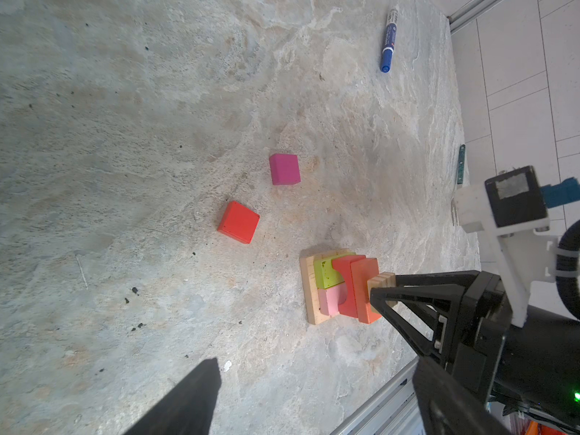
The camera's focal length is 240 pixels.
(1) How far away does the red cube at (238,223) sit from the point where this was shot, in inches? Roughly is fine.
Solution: Relative to the camera, the red cube at (238,223) sits at a depth of 9 inches.
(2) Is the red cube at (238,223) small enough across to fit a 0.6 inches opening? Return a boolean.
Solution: False
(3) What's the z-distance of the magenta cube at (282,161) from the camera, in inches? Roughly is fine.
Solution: Seen from the camera, the magenta cube at (282,161) lies at a depth of 11 inches.
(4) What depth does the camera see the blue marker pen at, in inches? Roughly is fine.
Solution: The distance between the camera and the blue marker pen comes out to 17 inches.
